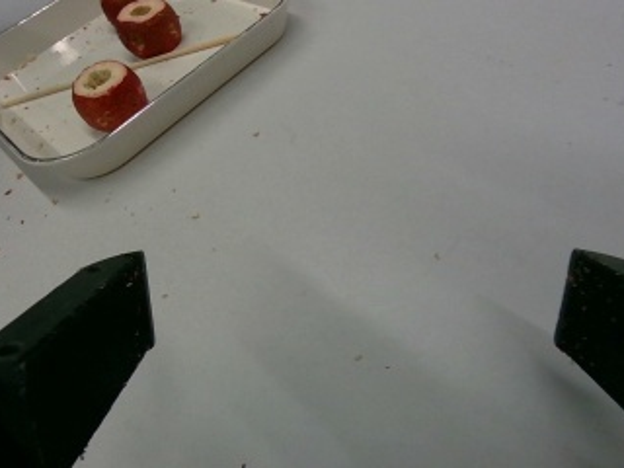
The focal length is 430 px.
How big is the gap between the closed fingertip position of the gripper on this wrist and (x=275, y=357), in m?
0.035

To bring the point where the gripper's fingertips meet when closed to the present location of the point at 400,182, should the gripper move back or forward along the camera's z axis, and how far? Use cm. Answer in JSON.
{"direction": "forward", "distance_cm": 3.4}

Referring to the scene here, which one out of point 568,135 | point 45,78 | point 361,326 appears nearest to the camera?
point 361,326

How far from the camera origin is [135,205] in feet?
0.549

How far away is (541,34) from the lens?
17.4 cm

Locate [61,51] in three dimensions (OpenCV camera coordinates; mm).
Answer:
(-149, -109, 251)

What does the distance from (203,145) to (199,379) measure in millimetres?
99

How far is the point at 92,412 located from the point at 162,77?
0.597 feet

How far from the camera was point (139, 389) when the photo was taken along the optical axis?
123 mm

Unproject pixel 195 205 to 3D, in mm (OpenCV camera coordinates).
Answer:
(-44, -11, 160)

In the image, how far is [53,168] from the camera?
0.166m

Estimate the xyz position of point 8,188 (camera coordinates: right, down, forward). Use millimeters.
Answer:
(-137, -21, 191)

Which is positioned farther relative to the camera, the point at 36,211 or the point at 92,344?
the point at 36,211

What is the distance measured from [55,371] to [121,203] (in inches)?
4.76

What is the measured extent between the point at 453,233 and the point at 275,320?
0.060 metres

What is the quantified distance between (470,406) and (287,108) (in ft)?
0.439

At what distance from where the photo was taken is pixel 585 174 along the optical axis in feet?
0.434

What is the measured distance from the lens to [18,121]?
0.216 metres

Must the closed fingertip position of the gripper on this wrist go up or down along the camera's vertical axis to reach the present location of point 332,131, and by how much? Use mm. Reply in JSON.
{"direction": "up", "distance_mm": 47}

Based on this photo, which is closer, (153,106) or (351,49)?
(153,106)

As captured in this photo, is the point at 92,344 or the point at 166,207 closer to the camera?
the point at 92,344

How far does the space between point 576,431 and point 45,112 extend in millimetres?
254

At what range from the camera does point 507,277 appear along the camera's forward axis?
119 mm

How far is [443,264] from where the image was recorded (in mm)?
125

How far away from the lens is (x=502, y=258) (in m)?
0.122

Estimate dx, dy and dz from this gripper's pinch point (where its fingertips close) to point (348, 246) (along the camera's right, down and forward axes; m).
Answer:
(0.002, -0.002, 0.024)

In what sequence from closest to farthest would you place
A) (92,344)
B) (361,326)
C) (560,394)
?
(92,344) → (560,394) → (361,326)
